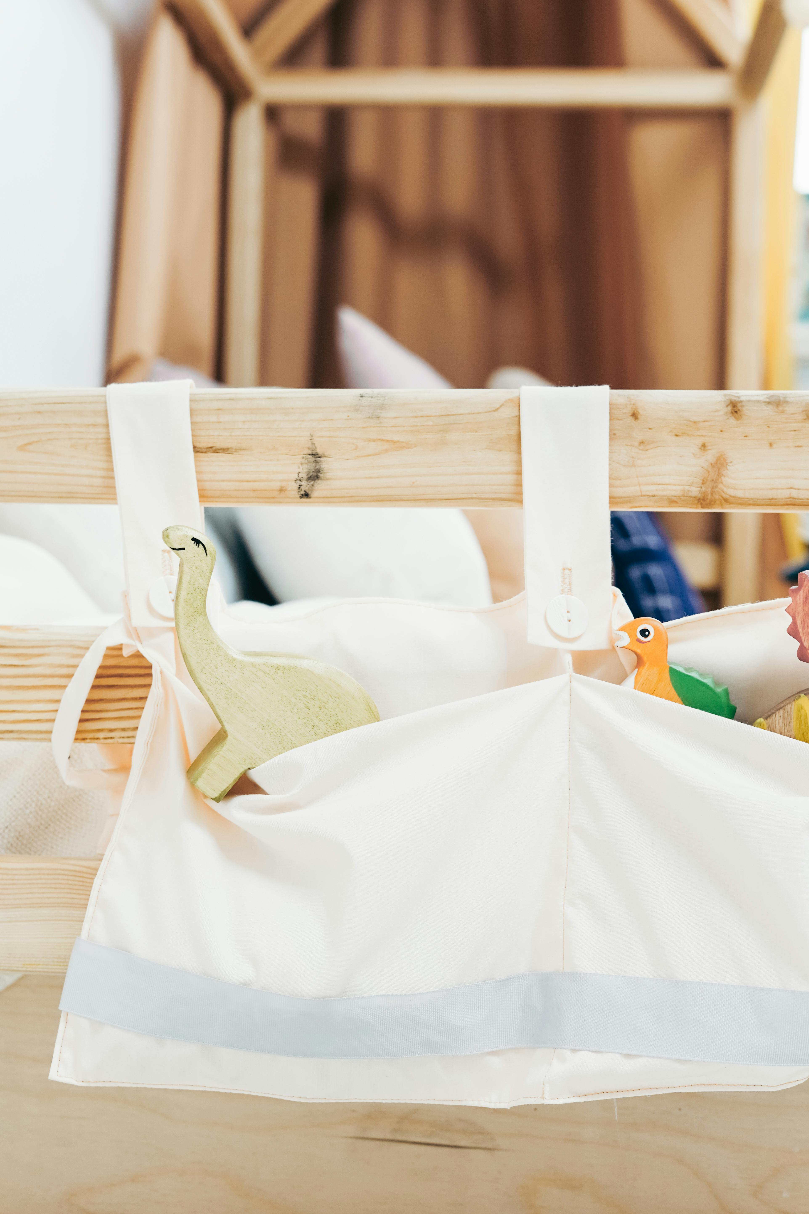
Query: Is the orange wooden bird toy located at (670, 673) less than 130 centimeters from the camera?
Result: Yes.
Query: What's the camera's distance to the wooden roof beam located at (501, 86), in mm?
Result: 1834 millimeters.
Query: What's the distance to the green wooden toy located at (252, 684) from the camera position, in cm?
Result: 73.0 centimeters.
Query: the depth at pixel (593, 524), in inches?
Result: 29.1 inches.
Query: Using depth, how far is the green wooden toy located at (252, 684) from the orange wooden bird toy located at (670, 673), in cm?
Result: 27.3 centimeters.
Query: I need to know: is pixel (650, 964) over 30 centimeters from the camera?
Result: Yes.
